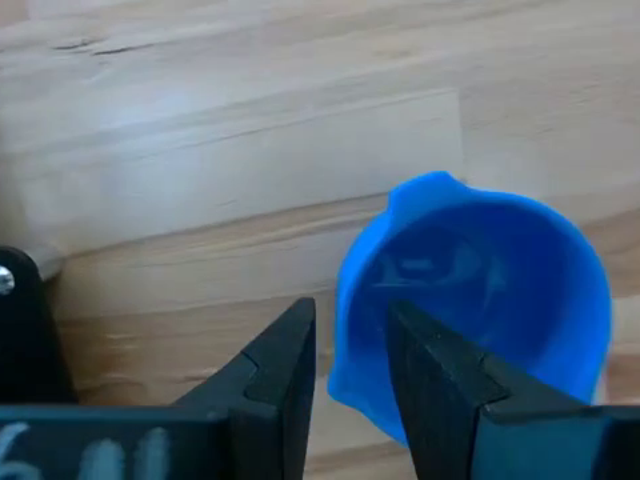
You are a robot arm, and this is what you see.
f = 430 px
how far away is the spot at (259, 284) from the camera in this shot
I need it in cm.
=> roughly 16.1 cm
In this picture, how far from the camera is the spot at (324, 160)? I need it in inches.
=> roughly 6.0 in
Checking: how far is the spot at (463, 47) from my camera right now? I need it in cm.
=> roughly 14.7 cm
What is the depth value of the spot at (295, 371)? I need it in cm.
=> roughly 6.8 cm
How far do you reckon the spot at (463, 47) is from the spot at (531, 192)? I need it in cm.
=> roughly 5.7 cm
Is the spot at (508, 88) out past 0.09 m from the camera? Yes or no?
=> yes
